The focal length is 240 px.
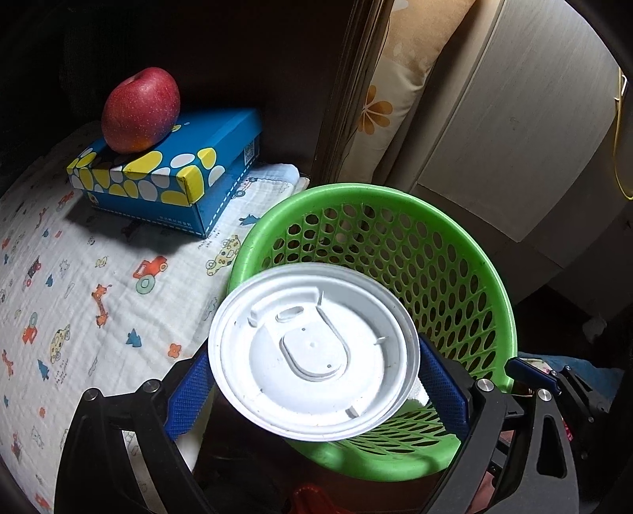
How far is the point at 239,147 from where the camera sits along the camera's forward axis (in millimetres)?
225

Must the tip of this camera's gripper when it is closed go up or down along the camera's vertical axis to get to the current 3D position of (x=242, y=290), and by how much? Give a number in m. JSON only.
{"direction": "up", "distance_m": 0.025}

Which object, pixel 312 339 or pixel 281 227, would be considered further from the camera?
pixel 281 227

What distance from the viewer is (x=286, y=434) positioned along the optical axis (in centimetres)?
8.2

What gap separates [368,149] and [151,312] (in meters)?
0.586

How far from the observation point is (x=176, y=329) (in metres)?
0.177

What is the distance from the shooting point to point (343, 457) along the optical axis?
0.107m

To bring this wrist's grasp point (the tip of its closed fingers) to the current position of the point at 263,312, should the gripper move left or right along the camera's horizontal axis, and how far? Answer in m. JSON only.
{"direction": "left", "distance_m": 0.026}

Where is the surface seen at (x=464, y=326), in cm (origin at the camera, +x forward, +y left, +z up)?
(24.7, -17.8, -6.9)

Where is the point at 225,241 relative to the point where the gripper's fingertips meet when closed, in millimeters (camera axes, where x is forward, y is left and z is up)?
(103, 91, 62)

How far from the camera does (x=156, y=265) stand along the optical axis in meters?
0.205

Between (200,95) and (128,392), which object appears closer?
(128,392)

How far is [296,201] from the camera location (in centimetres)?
20.8

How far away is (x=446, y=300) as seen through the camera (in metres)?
0.277

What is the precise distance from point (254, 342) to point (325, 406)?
4.4 centimetres

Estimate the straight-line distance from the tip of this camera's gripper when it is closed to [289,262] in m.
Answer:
0.135

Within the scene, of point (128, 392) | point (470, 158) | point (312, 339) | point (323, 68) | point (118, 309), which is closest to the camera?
point (312, 339)

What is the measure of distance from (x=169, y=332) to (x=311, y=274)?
5.51 inches

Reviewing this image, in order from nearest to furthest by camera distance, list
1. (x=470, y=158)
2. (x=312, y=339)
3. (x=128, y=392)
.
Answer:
1. (x=312, y=339)
2. (x=128, y=392)
3. (x=470, y=158)

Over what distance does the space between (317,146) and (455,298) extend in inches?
10.18

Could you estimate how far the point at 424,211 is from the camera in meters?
0.251

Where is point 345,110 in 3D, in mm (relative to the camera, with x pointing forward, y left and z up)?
(263, -38, 204)

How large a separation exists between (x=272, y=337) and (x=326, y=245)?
0.186 m

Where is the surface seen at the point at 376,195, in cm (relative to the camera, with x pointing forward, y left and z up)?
(24.7, -6.4, 7.8)

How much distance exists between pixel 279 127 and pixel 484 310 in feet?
1.073

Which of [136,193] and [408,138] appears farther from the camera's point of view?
[408,138]

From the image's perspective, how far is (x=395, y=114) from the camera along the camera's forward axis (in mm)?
465
